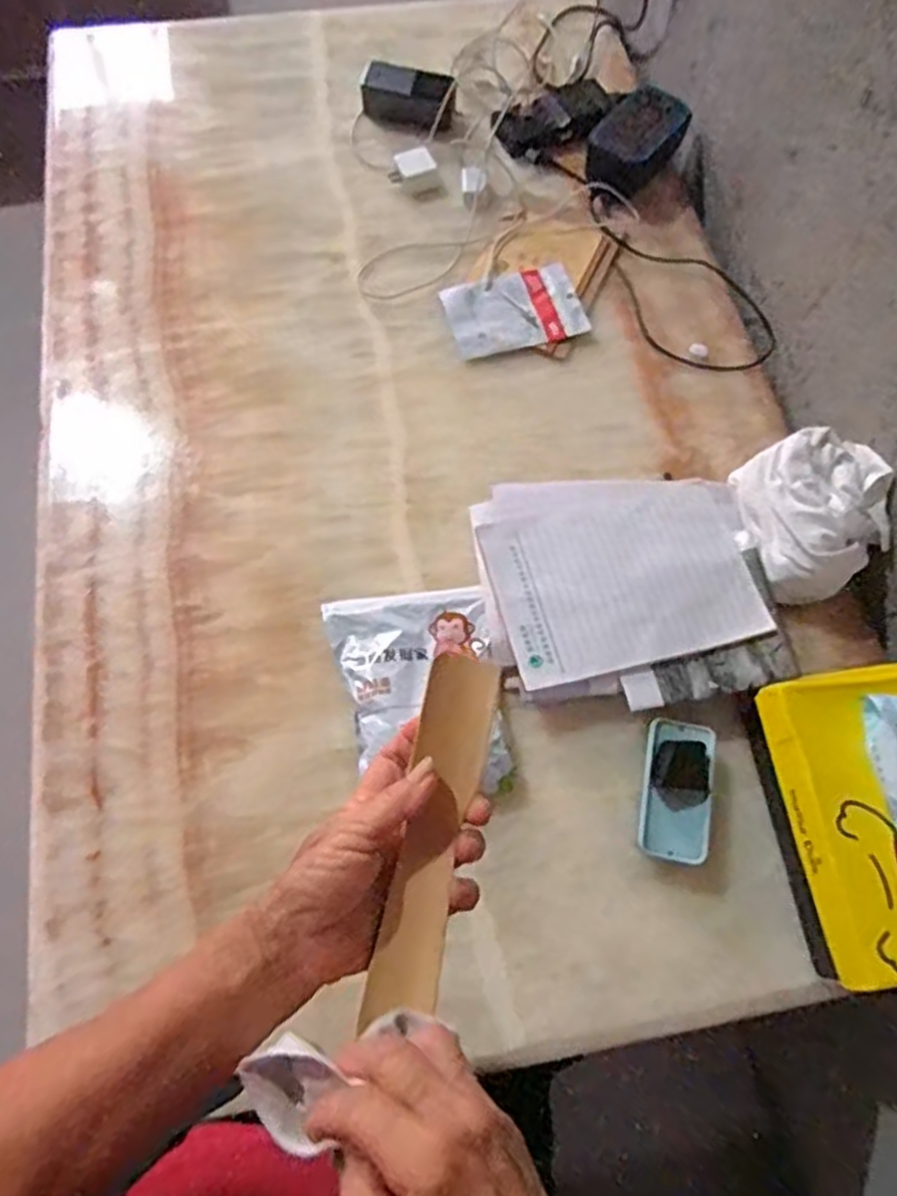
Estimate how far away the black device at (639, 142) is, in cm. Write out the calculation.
Edge pixels: (665, 91), (590, 183)
Real size across the view ≈ 15.9 cm
Size in pixels = sqrt((665 - 590)^2 + (183 - 91)^2) = 119 px
Focal length ≈ 770 px
Distance from the camera = focal length * real size / size in pixels = 770 * 15.9 / 119 = 102.9 cm
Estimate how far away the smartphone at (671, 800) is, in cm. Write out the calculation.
Edge pixels: (682, 722), (670, 863)
Real size across the view ≈ 13.3 cm
Size in pixels = sqrt((682 - 670)^2 + (863 - 722)^2) = 142 px
Distance from the camera = focal length * real size / size in pixels = 770 * 13.3 / 142 = 72.1 cm
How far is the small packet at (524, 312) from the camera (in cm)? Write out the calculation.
Edge pixels: (449, 330), (578, 296)
Real size across the view ≈ 16.7 cm
Size in pixels = sqrt((578 - 449)^2 + (330 - 296)^2) = 133 px
Distance from the camera = focal length * real size / size in pixels = 770 * 16.7 / 133 = 96.7 cm
